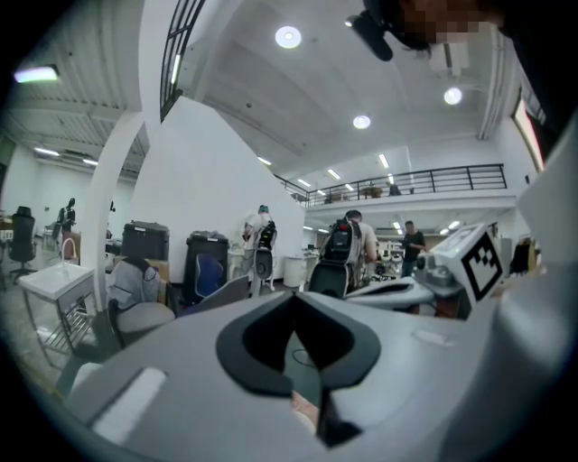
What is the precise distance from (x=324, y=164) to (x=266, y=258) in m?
6.453

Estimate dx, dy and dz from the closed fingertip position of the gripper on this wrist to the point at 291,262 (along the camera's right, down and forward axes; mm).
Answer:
(77, 795, 2976)

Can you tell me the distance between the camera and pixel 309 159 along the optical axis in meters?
6.909

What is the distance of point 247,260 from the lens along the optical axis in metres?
1.962

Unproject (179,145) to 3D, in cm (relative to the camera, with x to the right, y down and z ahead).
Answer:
(-187.5, -138.8, 178.9)

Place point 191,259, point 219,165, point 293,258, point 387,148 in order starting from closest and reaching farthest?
point 191,259 → point 219,165 → point 293,258 → point 387,148

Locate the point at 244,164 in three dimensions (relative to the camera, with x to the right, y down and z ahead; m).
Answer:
(-0.921, -1.302, 2.697)

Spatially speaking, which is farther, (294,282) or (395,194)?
(395,194)

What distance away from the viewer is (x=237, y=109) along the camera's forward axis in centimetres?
424.4

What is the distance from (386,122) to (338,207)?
12.430 ft

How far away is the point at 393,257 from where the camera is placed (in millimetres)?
3484

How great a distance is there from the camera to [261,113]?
4.433 metres

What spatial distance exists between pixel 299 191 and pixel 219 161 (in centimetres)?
480.2

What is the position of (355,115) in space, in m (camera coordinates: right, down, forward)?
(2.457, -3.985, 3.844)

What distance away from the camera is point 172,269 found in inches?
70.43

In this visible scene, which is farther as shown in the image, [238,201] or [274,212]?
[274,212]

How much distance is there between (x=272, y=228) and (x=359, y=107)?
5.116m

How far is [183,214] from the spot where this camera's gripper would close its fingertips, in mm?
2527

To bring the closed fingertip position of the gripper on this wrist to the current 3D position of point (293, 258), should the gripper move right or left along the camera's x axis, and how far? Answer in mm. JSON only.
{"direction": "right", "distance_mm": 116}

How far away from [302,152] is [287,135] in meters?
1.187

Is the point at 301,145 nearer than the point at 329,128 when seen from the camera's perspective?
No

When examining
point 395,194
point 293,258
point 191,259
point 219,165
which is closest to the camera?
point 191,259

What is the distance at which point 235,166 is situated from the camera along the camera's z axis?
2.561 metres

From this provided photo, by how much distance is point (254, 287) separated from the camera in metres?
1.965

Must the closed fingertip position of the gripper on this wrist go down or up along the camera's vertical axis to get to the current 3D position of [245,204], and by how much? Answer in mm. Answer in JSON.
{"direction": "up", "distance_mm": 495}

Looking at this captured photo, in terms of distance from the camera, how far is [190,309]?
0.893 metres

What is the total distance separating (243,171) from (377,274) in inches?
186.93
